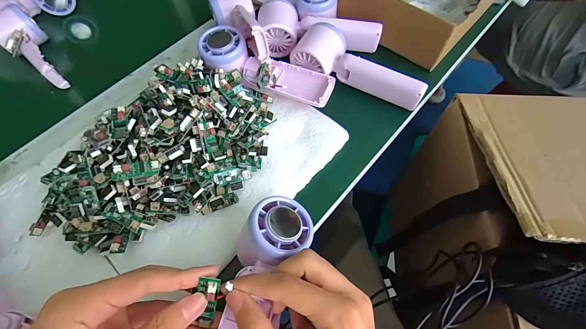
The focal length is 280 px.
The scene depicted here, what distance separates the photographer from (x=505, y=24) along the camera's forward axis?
2.242ft

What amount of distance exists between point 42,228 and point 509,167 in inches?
18.62

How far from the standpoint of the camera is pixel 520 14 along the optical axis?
0.66m

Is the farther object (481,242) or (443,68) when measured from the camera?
(443,68)

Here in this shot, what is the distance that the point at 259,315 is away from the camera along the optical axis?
18.4 centimetres

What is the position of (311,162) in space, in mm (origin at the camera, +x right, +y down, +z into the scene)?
(20, -2, 314)

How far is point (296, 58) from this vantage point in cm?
34.8

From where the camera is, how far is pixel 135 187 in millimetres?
266

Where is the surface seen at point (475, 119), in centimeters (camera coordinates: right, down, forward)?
(21.5, -5.3, 33.1)

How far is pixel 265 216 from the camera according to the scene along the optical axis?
0.761 ft

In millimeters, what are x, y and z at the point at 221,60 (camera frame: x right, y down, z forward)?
(-84, -120, 326)

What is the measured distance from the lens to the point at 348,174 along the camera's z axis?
1.038 ft

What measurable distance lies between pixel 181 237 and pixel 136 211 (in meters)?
0.05

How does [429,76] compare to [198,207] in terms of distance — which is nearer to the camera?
[198,207]

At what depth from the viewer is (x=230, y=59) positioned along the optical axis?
0.33 metres

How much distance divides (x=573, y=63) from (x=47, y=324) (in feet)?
2.90

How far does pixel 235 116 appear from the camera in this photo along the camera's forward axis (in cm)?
30.6

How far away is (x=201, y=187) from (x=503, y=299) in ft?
0.97

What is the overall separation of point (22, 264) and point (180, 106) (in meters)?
0.21

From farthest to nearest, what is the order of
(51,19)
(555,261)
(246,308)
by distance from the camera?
(51,19) → (555,261) → (246,308)

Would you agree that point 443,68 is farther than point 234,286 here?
Yes

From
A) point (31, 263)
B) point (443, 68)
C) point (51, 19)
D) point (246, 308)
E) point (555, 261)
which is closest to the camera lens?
point (246, 308)

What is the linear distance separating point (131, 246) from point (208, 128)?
0.454 feet
